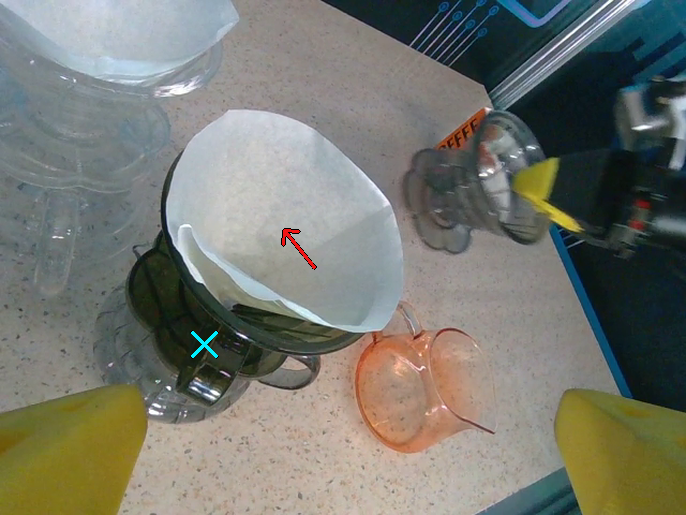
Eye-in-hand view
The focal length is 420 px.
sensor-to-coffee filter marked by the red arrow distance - 21 cm.
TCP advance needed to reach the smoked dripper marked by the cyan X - 5 cm.
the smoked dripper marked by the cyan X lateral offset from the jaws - Left: 5 cm.
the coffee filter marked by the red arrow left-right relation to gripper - Left.
